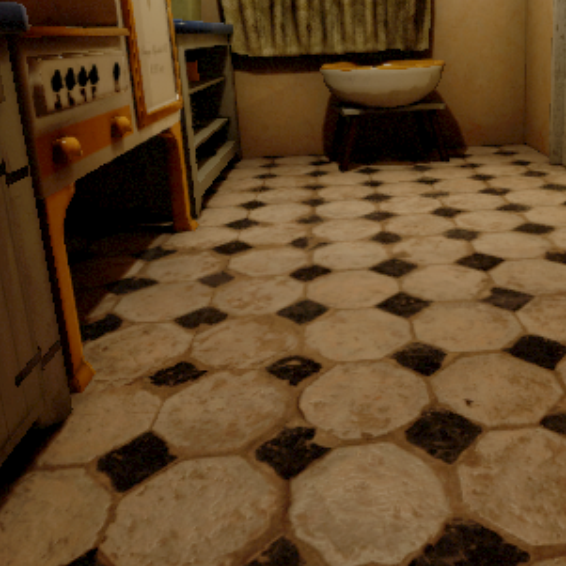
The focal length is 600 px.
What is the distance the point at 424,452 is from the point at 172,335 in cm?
78

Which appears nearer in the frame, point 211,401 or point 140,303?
point 211,401

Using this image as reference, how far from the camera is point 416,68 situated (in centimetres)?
287

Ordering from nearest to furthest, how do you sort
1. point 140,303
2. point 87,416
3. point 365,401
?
point 365,401 → point 87,416 → point 140,303

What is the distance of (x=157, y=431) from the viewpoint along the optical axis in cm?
130

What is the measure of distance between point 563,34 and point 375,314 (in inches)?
81.5

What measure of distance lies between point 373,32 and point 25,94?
2582 millimetres

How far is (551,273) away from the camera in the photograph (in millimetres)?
1754

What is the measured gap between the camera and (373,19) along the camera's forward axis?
330cm

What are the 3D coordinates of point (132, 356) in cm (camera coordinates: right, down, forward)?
(-34, 16, 159)

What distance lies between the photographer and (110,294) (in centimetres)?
196

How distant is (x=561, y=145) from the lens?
2.94 m

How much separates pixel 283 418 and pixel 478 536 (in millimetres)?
457

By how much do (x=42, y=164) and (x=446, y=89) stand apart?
285 cm

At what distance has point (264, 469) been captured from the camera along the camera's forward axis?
1.15 meters

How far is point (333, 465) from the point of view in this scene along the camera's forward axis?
1135 millimetres

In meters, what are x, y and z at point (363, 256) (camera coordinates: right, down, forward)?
(0.28, -0.10, 2.04)

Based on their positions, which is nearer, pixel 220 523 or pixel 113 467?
pixel 220 523

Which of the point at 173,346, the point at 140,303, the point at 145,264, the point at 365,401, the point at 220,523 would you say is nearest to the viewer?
the point at 220,523

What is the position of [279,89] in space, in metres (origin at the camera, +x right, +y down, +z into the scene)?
(-0.02, -1.20, 3.61)

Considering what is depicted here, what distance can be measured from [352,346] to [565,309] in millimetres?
584

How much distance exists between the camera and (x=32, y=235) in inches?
48.2

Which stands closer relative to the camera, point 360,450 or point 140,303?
point 360,450
